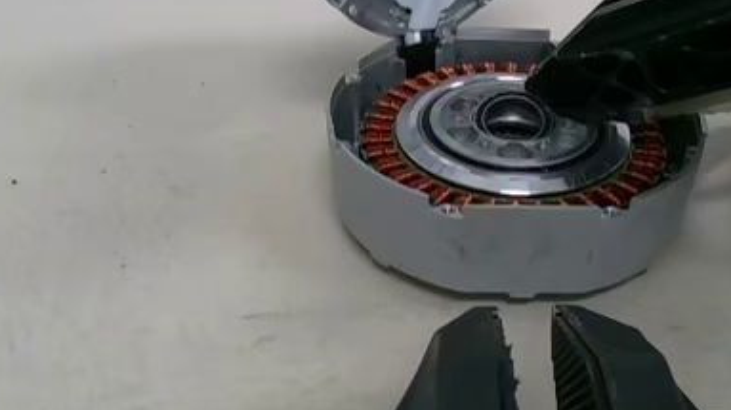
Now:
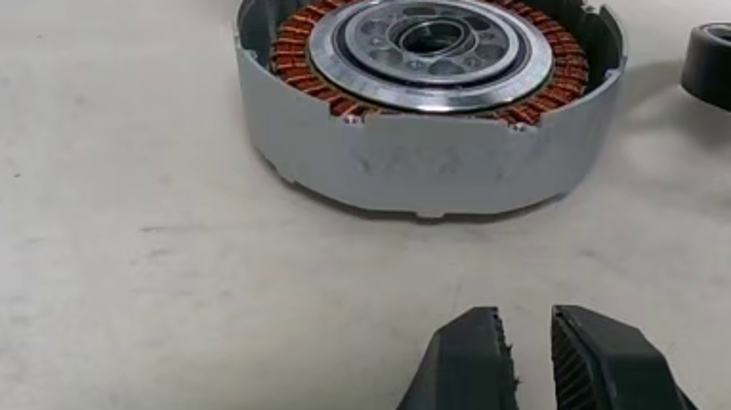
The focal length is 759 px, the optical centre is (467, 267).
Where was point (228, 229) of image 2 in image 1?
[326, 314]
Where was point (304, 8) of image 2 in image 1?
[386, 93]
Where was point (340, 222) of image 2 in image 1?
[432, 303]
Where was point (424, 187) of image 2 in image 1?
[516, 270]
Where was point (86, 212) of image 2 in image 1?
[191, 301]
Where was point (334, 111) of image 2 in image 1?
[431, 201]
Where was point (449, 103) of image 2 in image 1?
[534, 186]
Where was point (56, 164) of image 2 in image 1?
[159, 254]
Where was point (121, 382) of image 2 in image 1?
out of view
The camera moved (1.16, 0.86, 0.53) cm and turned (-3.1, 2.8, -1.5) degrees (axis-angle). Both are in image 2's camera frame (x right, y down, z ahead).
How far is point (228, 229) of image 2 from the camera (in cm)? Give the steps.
In image 1: (326, 314)
Lens distortion: small
Corrected for the turn = (326, 314) rotated by (3.1, -2.8, 1.5) degrees = (287, 269)
Disparity in x = 287 - 228 = 59 px
Pixels from centre = 287 - 467 = -180 px
Depth = (focal length * move right - pixels from centre * move ahead) / disparity = (759 * 1.16 - (-180) * 0.53) / 59 = (880.44 - (-95.4)) / 59 = 975.84 / 59 = 16.5 cm
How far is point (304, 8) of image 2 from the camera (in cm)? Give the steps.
In image 1: (386, 93)
Lens distortion: small
Corrected for the turn = (386, 93) rotated by (3.1, -2.8, 1.5) degrees = (352, 45)
Disparity in x = 352 - 304 = 48 px
Pixels from centre = 352 - 467 = -115 px
Depth = (focal length * move right - pixels from centre * move ahead) / disparity = (759 * 1.16 - (-115) * 0.53) / 48 = (880.44 - (-60.95)) / 48 = 941.39 / 48 = 19.6 cm
